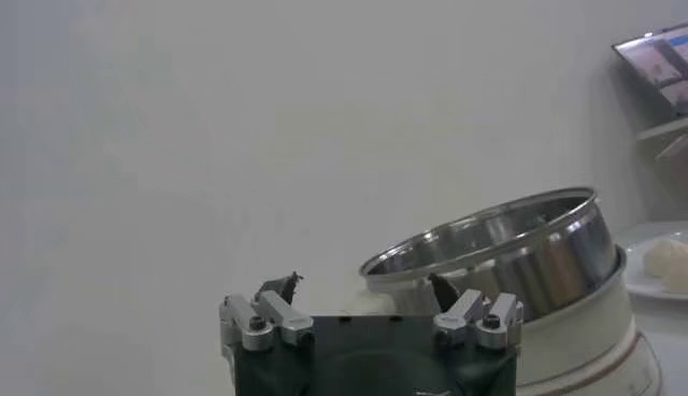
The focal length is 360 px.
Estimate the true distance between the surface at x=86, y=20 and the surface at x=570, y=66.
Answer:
Approximately 114.0 cm.
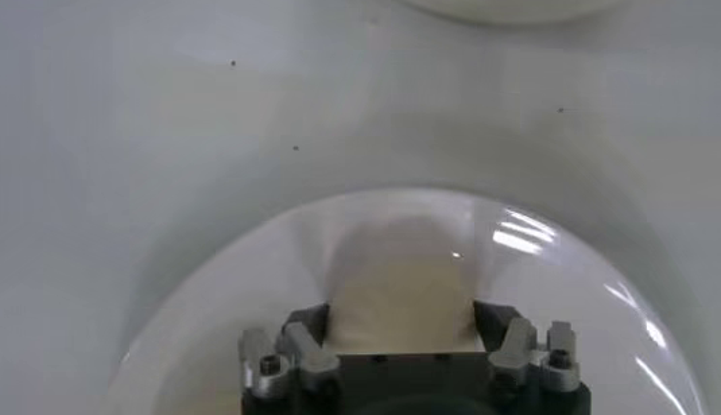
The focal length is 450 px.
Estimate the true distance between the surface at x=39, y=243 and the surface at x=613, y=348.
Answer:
Approximately 31.9 cm.
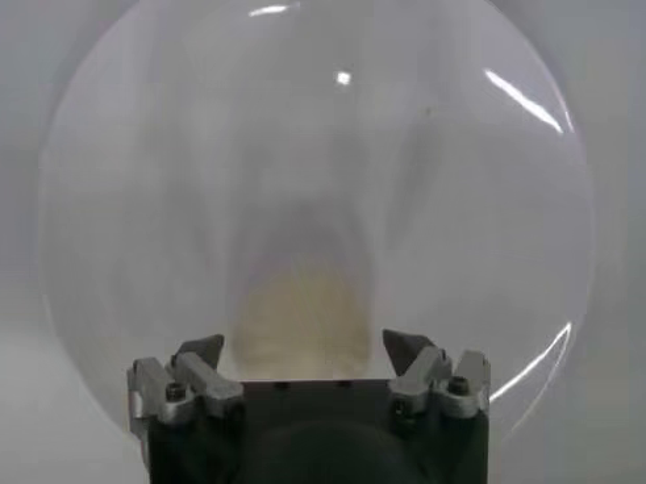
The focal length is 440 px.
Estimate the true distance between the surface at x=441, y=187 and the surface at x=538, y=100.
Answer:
Approximately 7.9 cm.
